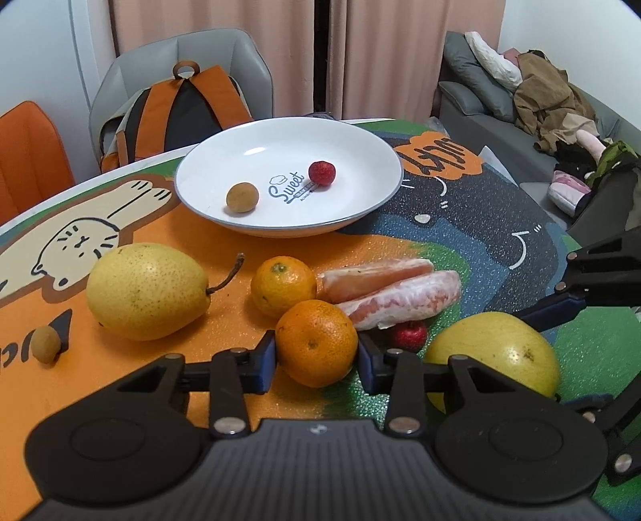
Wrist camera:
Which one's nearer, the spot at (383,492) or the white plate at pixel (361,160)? the spot at (383,492)
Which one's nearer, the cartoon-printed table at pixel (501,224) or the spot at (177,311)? the spot at (177,311)
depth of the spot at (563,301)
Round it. 12 cm
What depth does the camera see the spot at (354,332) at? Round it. 14 cm
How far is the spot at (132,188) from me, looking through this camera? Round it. 30 cm
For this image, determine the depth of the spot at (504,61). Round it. 129 cm
